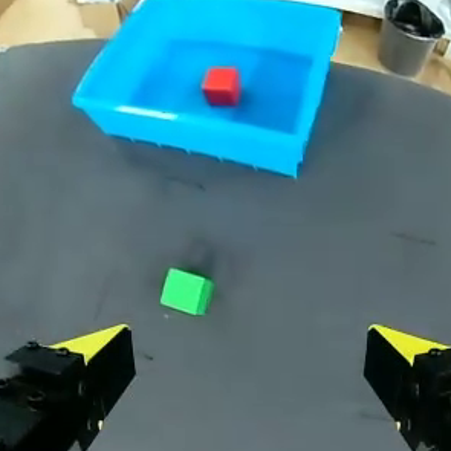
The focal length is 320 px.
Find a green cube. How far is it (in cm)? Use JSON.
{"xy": [187, 292], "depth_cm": 23.7}
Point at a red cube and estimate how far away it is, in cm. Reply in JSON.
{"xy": [222, 83], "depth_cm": 29.0}
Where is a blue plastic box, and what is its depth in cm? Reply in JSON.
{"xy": [139, 90], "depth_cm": 33.5}
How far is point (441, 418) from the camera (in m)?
0.06
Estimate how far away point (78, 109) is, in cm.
33.7
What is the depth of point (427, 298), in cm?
24.7
